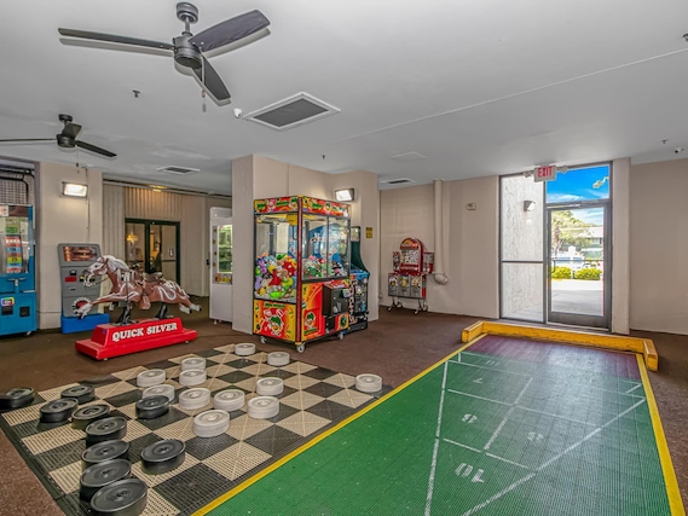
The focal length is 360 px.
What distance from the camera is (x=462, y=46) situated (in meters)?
2.83

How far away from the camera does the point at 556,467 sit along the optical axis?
2.50 metres

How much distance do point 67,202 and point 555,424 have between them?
319 inches

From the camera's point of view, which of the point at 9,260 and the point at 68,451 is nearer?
the point at 68,451

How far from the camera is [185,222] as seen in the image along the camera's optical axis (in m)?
10.1

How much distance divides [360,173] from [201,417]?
5.38 meters

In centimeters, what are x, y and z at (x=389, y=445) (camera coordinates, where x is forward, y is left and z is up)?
(271, -34, -139)

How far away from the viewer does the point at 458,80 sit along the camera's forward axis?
339 centimetres

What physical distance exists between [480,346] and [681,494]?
3.20 meters

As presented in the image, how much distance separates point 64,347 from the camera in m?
5.17

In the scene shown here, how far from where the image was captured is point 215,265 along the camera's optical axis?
726 cm

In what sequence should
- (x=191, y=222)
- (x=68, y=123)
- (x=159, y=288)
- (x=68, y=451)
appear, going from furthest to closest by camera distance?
(x=191, y=222)
(x=159, y=288)
(x=68, y=123)
(x=68, y=451)

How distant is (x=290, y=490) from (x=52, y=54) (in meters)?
3.76

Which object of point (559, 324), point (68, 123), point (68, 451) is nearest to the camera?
point (68, 451)

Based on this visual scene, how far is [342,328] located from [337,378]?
1.87 m

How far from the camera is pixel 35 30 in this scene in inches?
102

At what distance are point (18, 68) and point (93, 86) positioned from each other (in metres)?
0.55

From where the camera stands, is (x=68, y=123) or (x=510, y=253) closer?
(x=68, y=123)

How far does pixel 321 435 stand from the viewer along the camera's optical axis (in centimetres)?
283

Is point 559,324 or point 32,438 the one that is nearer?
point 32,438

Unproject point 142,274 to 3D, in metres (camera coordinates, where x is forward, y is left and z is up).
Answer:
(5.64, 3.18, -0.27)

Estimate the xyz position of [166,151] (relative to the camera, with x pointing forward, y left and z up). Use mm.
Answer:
(5786, 2868, 1715)

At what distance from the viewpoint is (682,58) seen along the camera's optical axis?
307 centimetres
